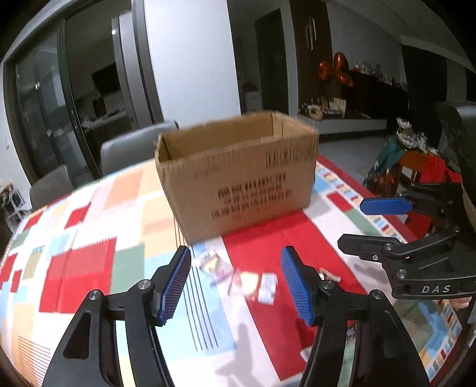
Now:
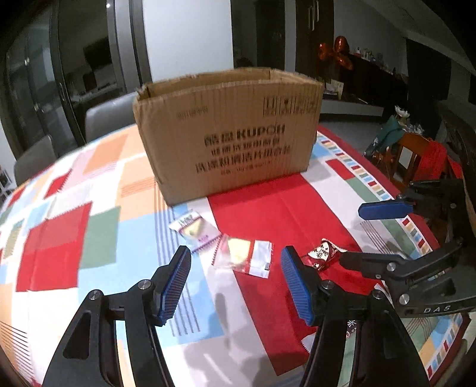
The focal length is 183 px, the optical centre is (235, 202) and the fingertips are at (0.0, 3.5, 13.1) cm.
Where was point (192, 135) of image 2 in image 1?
[207, 190]
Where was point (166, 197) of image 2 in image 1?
[186, 237]
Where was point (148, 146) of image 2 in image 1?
[171, 200]
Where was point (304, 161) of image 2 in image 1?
[305, 199]
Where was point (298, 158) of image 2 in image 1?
[300, 198]
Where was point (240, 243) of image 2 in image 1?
[250, 276]
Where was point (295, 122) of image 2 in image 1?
[294, 170]
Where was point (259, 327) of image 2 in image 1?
[266, 344]
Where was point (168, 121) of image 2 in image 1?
[186, 180]
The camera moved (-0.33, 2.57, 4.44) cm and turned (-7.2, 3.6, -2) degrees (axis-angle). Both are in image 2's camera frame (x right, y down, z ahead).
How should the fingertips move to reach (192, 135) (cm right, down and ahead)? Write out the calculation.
In image 1: (207, 190)
Lens distortion: too large to triangulate
Estimated depth ≈ 18.4 cm
Right of the camera ≈ -4.7 cm
Down from the camera ≈ -7.2 cm
Offset = (right, down, depth) − fingertips = (-4.7, -7.2, 18.4) − (0.0, 3.5, 13.1) = (-4.7, -10.7, 5.3) cm
Is that point where the fingertips would close? no
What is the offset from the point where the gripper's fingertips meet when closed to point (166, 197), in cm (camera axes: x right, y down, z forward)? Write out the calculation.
In image 1: (186, 237)
Lens distortion: too large to triangulate
Estimated depth ≈ 23.5 cm
Right of the camera ≈ -9.3 cm
Down from the camera ≈ -0.6 cm
Offset = (right, down, depth) − fingertips = (-9.3, -0.6, 23.5) − (0.0, 3.5, 13.1) = (-9.3, -4.1, 10.4) cm
Is that point where the fingertips would close? no
